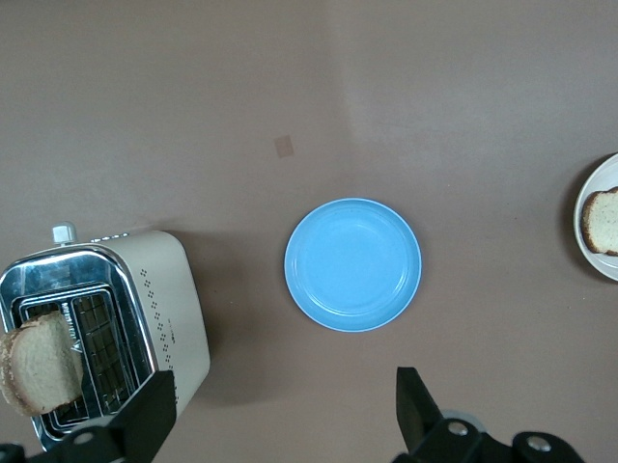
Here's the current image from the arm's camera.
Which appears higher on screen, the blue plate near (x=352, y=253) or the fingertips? In the camera image, the blue plate near (x=352, y=253) appears higher than the fingertips.
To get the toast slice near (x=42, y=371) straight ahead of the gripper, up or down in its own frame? It's down in the gripper's frame.
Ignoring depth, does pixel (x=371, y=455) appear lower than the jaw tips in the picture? Yes.
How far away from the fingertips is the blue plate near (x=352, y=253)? That's about 401 millimeters.
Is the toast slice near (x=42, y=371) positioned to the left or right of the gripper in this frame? For the toast slice near (x=42, y=371), it's left.
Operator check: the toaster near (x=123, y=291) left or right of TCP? From what I can see, left.
